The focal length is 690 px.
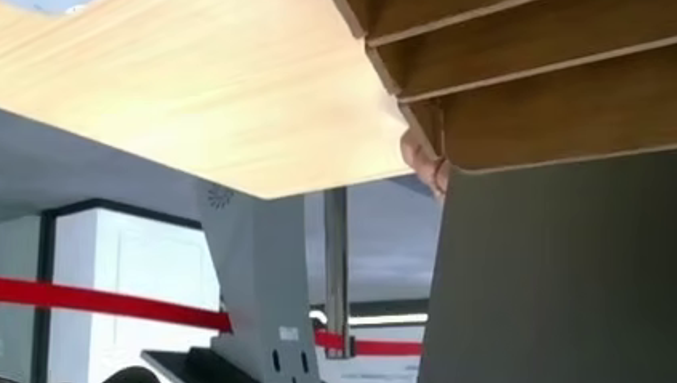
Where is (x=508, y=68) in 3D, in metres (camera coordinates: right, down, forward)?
(0.048, -0.035, 0.213)

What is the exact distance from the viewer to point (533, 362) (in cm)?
28.2

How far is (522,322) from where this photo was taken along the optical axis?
29.3 cm

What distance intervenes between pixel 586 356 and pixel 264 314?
1.231 metres

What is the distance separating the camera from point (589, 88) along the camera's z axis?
0.227m

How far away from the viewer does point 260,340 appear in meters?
1.437

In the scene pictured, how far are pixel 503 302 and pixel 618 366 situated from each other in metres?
0.051

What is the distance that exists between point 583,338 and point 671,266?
4.2 centimetres

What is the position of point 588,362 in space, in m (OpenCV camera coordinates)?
(0.094, 0.066, 0.273)

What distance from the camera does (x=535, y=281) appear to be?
30.0 centimetres

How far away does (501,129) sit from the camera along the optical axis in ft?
0.776

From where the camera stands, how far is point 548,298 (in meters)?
0.294

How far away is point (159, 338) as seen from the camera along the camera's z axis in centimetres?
328.2

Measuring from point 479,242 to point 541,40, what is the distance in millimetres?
128

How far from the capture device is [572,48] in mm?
205

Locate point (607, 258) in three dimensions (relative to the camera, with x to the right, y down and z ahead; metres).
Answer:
(0.106, 0.028, 0.293)
